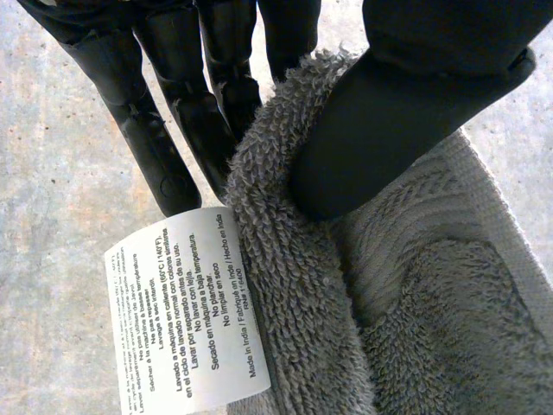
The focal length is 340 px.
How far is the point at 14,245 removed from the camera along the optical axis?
0.549 m

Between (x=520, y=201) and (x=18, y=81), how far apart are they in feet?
3.603

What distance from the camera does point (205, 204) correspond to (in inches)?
25.07

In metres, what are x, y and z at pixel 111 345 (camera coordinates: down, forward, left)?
(0.228, 0.568, 0.279)

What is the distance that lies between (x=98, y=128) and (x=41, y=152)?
99mm

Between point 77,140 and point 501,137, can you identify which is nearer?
point 77,140

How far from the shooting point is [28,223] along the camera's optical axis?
0.558 metres

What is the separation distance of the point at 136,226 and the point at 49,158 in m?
0.185

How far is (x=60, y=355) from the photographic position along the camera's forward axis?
1.792 ft

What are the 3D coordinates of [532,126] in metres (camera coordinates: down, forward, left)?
(-0.215, 0.862, -0.655)

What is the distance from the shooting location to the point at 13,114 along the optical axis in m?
0.571

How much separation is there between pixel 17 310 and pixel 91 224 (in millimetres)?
172

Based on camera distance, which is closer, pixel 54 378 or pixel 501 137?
pixel 54 378

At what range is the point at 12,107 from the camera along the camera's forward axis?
0.572 m

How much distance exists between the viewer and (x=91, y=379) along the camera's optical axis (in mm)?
553

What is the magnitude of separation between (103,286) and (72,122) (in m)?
0.293

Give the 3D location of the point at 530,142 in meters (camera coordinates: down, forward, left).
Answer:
(-0.174, 0.856, -0.647)

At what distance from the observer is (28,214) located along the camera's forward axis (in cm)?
56.0

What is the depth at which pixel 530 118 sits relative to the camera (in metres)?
0.863

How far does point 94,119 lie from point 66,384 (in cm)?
44.8
